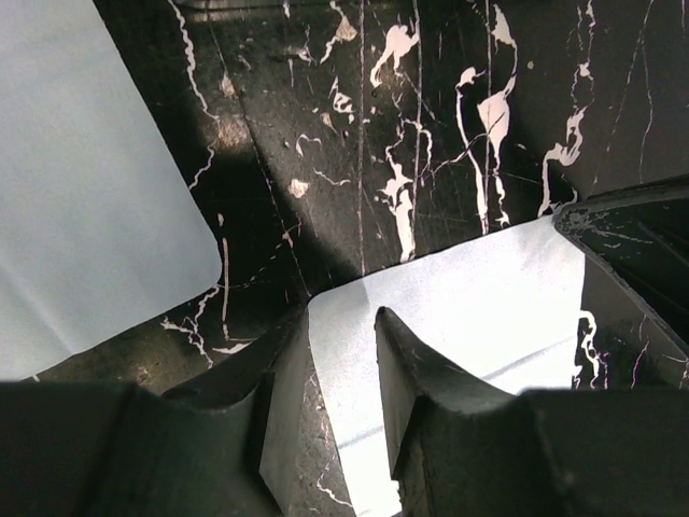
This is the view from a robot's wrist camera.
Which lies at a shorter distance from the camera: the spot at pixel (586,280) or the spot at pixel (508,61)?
the spot at pixel (508,61)

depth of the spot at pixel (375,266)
about 158 millimetres

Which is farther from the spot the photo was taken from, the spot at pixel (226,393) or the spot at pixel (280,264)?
the spot at pixel (280,264)

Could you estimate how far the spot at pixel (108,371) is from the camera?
about 132 millimetres

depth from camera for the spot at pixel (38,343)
about 121 millimetres

